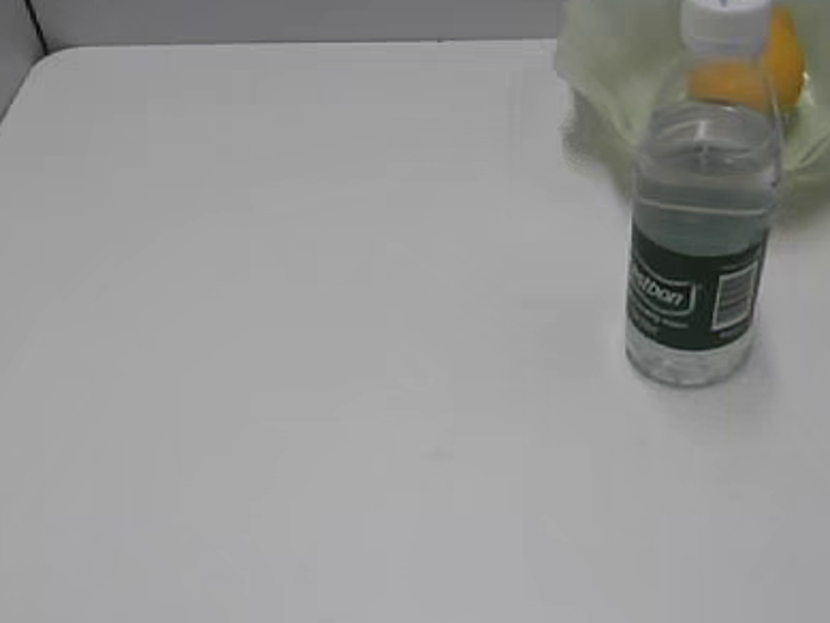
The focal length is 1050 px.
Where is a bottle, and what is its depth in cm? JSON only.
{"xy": [709, 156], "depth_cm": 40.1}
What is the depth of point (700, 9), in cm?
36.7
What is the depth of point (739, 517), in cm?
43.2
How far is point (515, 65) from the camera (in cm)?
67.1
